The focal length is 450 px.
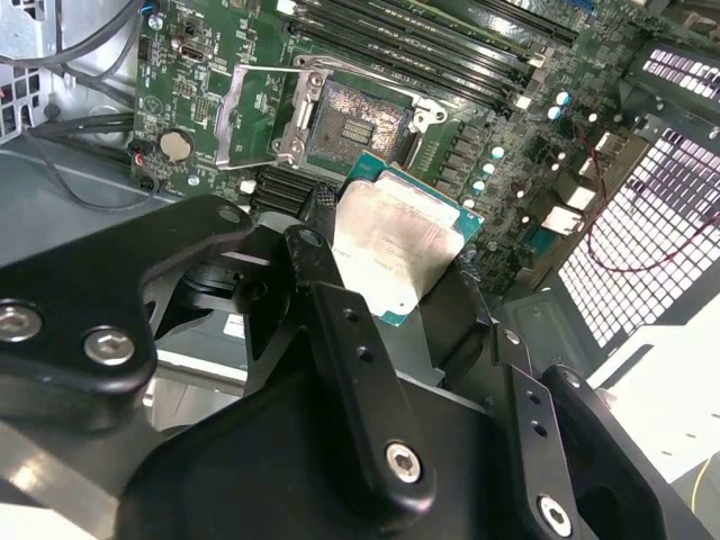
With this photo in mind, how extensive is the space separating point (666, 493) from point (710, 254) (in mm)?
165

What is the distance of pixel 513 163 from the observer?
12.08 inches

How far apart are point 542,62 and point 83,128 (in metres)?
0.302

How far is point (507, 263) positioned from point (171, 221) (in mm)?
307

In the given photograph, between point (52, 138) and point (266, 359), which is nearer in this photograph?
point (266, 359)

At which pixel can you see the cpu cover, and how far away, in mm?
(253,111), 292 mm

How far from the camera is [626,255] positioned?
10.11 inches

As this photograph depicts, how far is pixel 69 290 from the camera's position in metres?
0.066

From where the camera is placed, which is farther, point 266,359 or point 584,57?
point 584,57

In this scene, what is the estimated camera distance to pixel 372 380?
73 millimetres

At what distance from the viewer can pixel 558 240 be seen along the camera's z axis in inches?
12.64

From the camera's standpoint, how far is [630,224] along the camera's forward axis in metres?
0.260

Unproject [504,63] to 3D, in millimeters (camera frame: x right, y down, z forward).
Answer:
(88, -123, 267)

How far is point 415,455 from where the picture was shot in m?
0.064

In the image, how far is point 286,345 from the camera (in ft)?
0.304

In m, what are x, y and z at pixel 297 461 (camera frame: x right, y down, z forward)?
(-0.009, 0.028, 0.064)

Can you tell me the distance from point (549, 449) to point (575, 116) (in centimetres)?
26.7

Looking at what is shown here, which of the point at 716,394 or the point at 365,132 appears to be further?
the point at 716,394
